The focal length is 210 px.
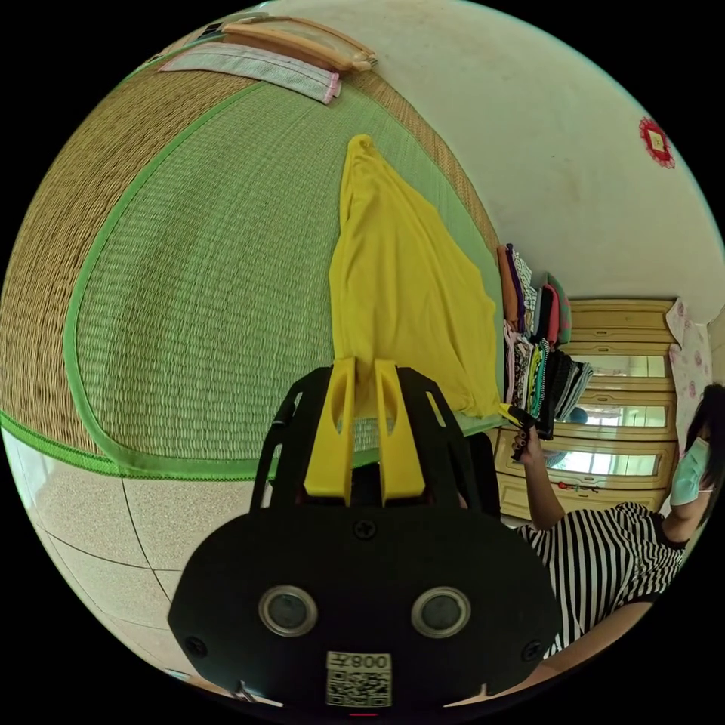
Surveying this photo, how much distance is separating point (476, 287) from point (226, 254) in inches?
26.67

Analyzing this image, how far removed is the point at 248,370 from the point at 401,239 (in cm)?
30.4

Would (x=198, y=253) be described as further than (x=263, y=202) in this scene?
No

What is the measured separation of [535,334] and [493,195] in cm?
102.3

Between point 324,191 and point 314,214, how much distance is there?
51 millimetres

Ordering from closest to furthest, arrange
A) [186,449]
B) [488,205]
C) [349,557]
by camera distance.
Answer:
[349,557] → [186,449] → [488,205]

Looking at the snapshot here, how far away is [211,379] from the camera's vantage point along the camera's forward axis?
0.501ft

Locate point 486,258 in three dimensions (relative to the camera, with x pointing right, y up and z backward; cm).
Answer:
(56.1, 49.7, -80.3)

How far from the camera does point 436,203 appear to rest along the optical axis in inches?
18.14

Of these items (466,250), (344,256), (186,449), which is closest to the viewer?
(186,449)

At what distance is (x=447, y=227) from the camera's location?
1.648 ft

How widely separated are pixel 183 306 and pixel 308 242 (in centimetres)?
15.3

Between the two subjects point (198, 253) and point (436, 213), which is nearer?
point (198, 253)

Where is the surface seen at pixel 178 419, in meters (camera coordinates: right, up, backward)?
(-0.153, -0.043, -0.131)

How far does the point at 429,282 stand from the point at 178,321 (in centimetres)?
37.6

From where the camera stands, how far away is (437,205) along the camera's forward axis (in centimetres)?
46.7

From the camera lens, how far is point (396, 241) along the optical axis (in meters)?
0.30

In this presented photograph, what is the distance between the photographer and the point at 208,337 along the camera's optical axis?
0.15 metres

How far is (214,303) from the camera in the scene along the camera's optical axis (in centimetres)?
15.4

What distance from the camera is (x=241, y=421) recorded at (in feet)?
0.56

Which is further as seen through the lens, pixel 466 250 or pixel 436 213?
pixel 466 250

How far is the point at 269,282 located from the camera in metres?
0.19

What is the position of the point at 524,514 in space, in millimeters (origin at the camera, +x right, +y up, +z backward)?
(1535, -1410, -1378)
